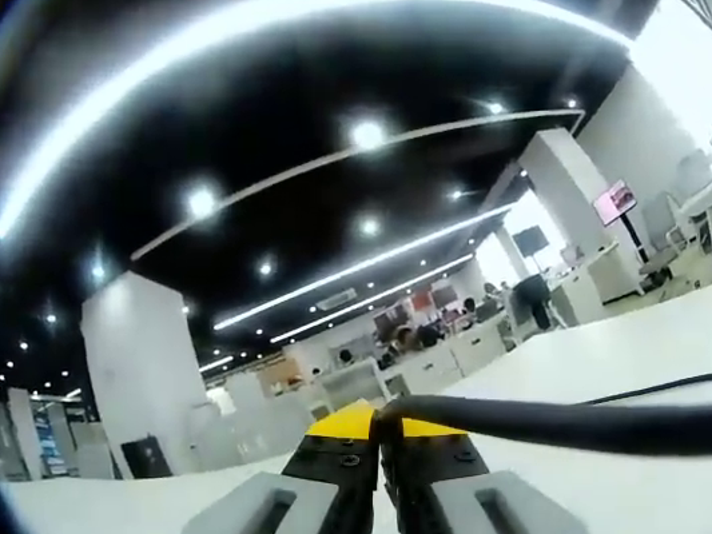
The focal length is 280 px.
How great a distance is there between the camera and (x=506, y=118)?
2586mm

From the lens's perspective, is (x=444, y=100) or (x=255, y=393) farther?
(x=444, y=100)

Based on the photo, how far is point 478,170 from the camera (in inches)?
148.02

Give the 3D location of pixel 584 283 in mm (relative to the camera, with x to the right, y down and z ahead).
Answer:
(2039, 150, 1935)

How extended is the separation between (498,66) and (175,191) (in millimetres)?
3451

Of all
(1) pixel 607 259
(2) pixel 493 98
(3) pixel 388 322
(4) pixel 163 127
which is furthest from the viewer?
(3) pixel 388 322

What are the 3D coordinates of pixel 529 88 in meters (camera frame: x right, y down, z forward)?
(2.015, -2.172, 2.414)

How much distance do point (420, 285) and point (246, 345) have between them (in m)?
3.448

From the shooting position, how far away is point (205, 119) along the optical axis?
1793 millimetres

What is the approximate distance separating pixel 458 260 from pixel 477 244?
21.25 inches

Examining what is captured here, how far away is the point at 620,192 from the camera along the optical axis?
2.022 m

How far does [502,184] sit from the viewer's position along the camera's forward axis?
4347 mm

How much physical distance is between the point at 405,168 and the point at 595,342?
322.9 cm

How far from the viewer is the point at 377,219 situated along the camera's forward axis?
13.484ft

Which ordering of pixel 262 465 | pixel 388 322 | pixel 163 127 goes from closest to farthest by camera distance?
pixel 262 465
pixel 163 127
pixel 388 322

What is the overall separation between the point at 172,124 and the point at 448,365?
2.793 m

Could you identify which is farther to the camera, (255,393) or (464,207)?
(464,207)

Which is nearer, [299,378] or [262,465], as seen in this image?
[262,465]

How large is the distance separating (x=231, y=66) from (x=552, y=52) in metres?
3.203

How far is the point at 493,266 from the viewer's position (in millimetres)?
5053

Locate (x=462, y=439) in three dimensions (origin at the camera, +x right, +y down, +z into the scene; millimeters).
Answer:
(34, 58, 77)

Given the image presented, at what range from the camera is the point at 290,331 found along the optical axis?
489.8cm

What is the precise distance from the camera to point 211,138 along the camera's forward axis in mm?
1981
